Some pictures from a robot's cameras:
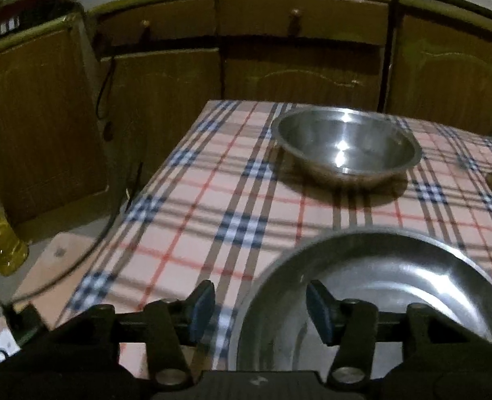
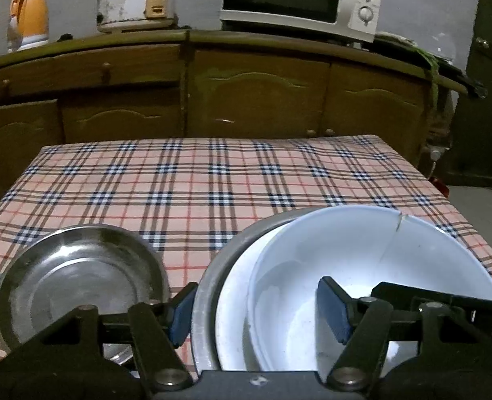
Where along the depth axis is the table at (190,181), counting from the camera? 50.9 cm
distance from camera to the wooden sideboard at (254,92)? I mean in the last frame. 75.4 cm
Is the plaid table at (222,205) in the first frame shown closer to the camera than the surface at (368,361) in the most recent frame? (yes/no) no
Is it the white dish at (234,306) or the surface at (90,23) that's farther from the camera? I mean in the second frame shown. the surface at (90,23)
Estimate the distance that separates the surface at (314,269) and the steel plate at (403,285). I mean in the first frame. 6.8 cm
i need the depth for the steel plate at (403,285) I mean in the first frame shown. 18.9 cm
